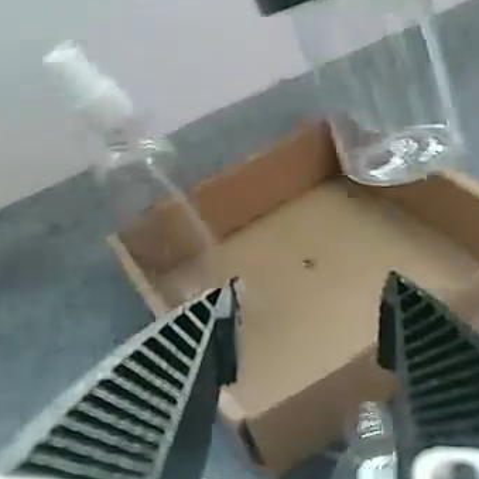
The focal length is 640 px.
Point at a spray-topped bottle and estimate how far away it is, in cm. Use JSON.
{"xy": [163, 233], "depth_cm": 34.5}
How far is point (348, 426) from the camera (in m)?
0.257
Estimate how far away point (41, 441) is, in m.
0.085
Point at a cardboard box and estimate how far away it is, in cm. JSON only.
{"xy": [314, 240], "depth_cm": 35.8}
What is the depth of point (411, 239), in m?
0.339
